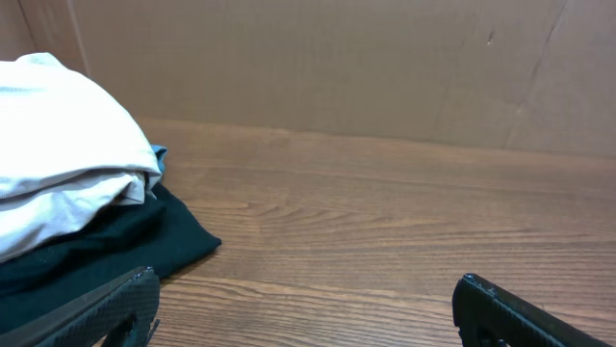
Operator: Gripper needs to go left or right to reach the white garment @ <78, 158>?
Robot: left
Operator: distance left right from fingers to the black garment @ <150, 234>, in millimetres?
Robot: left: 149
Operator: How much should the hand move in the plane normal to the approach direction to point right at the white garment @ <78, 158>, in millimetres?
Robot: left: 179 and down: 23
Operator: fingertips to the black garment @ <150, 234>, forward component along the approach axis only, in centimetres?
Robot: 16.6
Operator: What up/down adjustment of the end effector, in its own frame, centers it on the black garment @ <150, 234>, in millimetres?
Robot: down: 107
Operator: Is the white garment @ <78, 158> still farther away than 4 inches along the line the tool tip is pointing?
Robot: yes
